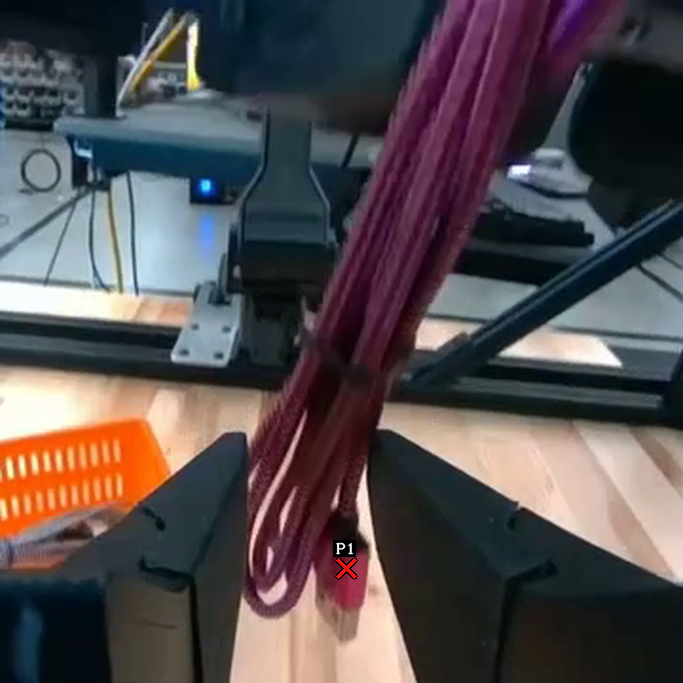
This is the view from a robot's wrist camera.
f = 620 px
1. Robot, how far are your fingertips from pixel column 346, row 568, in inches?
roughly 1.0 inches
